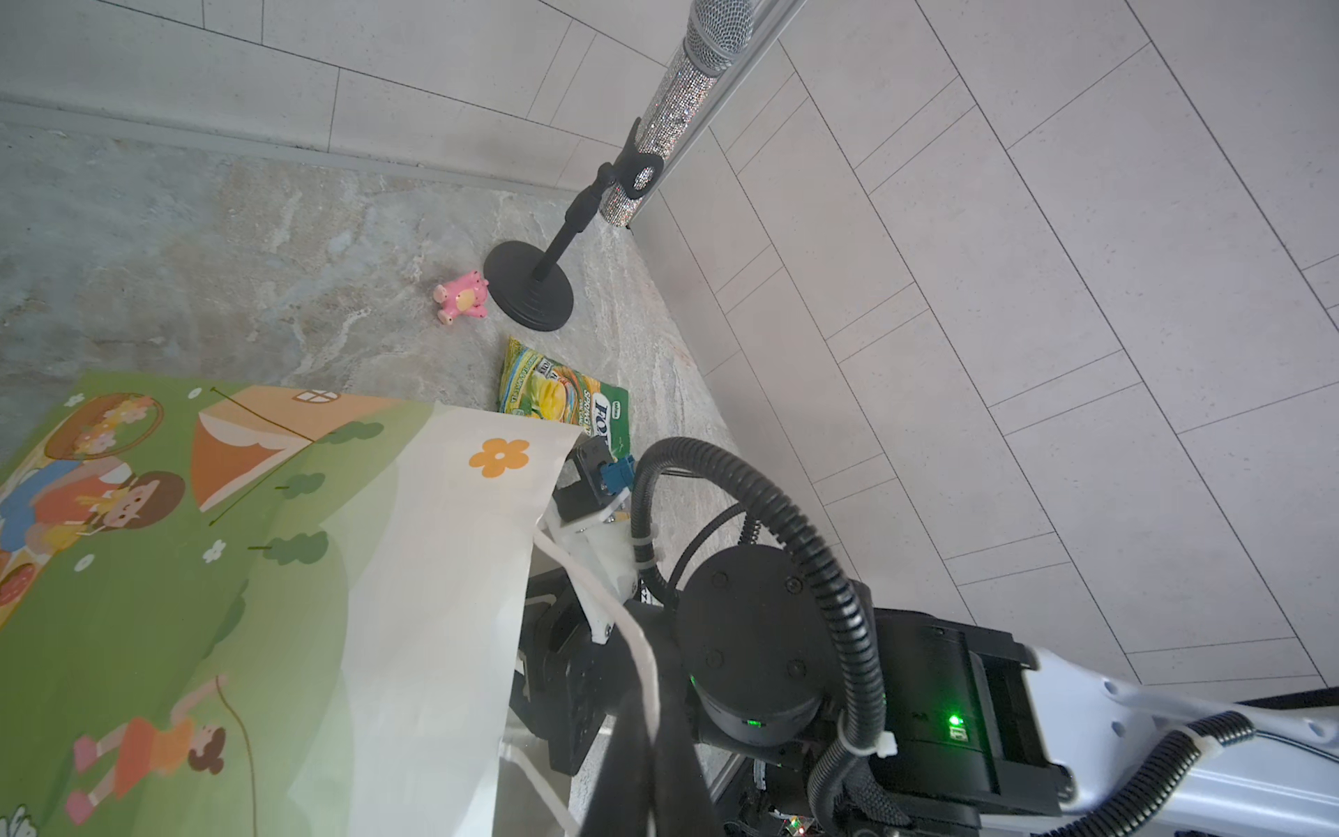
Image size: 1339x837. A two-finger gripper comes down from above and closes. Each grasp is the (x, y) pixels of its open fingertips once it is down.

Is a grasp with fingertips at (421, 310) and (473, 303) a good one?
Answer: No

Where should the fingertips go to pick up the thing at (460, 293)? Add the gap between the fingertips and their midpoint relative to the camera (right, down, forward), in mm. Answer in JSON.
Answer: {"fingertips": [[443, 274], [478, 334]], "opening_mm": 72, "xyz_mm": [-200, -140, 498]}

